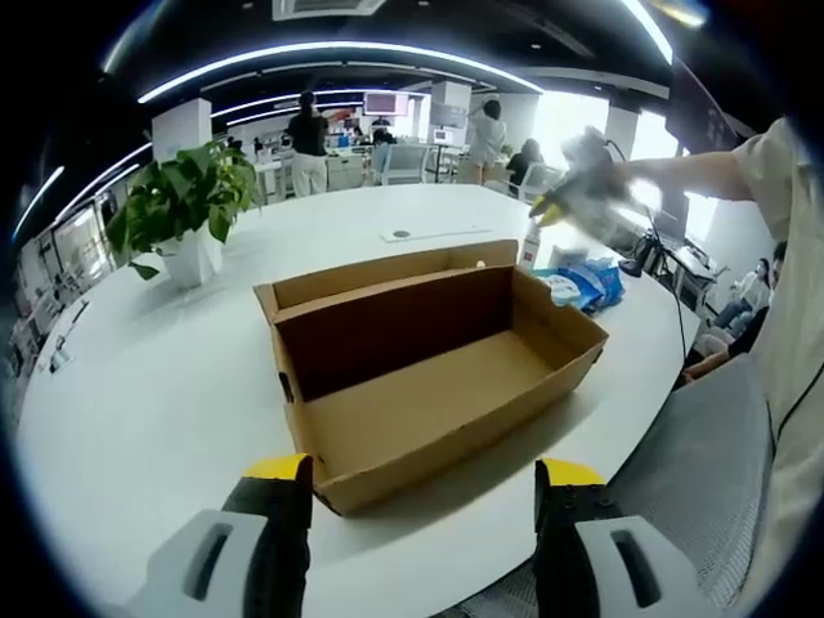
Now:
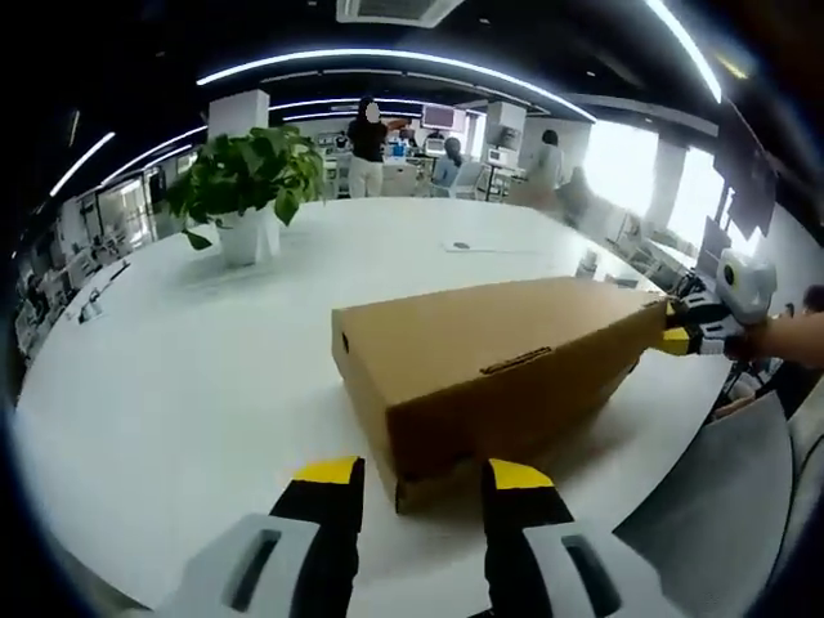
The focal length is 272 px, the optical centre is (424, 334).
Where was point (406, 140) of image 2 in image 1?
[351, 130]
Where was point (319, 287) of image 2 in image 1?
hidden
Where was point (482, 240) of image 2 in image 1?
[424, 225]
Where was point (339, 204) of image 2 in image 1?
[277, 208]
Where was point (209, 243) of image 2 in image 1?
[156, 271]
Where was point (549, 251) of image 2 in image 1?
[496, 228]
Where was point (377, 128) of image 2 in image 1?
[318, 122]
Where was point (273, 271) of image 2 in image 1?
[219, 288]
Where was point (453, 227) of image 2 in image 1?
[394, 215]
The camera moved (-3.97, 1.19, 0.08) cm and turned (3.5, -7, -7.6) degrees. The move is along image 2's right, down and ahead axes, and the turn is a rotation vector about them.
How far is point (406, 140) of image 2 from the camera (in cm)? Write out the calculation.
Match in image 1: (351, 130)
Lens distortion: too large to triangulate
Depth ~ 456.4 cm
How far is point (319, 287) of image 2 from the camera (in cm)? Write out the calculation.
Match in image 1: hidden, so can't triangulate
Depth ~ 42.0 cm
